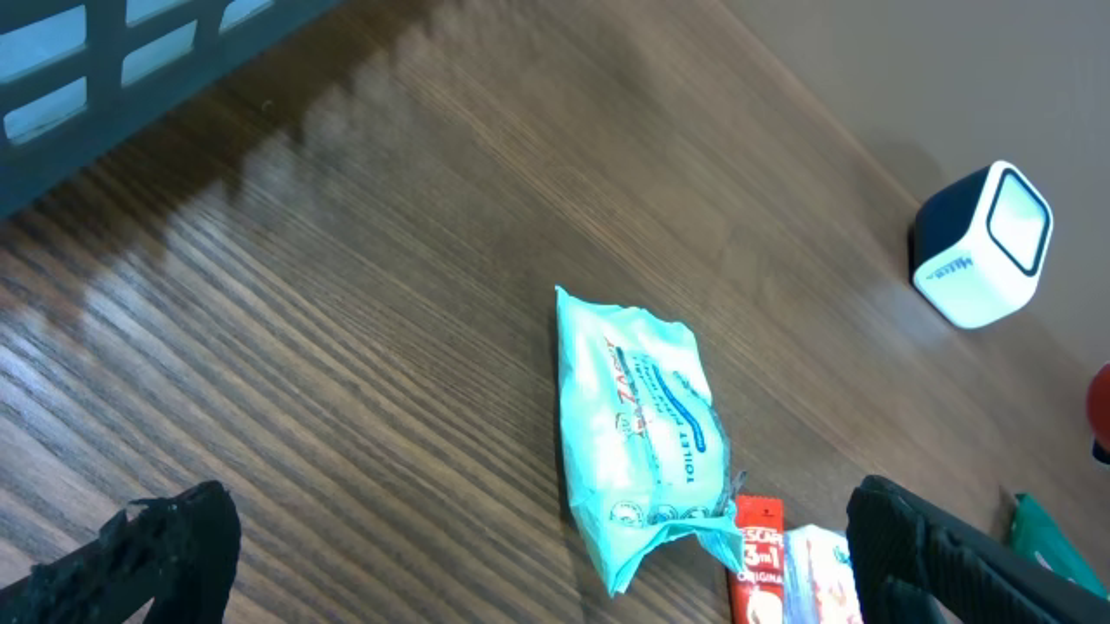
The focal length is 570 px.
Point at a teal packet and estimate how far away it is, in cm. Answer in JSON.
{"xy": [646, 441], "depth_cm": 20.9}
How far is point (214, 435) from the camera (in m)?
0.169
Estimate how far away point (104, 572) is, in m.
0.065
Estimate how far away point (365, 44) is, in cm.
26.7
